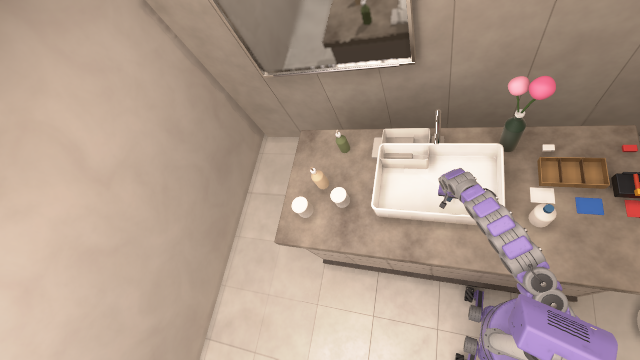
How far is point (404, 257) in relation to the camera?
1605mm

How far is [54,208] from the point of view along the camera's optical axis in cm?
158.8

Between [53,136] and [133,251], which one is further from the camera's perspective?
[133,251]

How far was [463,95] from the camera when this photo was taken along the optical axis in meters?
2.186

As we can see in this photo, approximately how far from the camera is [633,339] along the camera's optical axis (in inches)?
71.78

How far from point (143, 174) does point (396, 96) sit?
1.857 meters

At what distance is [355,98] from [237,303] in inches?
78.96

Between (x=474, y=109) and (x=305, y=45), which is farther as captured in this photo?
(x=474, y=109)

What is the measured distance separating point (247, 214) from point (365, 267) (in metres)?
1.284

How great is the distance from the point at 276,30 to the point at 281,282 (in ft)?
6.386

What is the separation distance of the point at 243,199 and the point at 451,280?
6.513 ft

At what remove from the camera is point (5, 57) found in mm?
1386

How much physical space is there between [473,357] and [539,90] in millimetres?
1488

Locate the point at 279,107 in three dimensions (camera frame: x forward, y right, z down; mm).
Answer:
(2766, -361, -645)

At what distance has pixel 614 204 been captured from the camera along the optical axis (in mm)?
1406

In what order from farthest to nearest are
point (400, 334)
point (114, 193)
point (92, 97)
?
point (400, 334)
point (114, 193)
point (92, 97)

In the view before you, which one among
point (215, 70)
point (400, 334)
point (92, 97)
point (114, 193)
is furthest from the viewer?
point (215, 70)

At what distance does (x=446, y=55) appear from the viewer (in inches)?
74.46

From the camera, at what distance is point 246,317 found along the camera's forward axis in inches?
103.70

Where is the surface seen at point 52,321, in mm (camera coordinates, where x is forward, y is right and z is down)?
(1602, -1379, 730)

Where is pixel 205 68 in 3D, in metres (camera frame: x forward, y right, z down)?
(2.532, -0.933, -0.908)

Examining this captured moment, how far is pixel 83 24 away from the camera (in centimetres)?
167.5
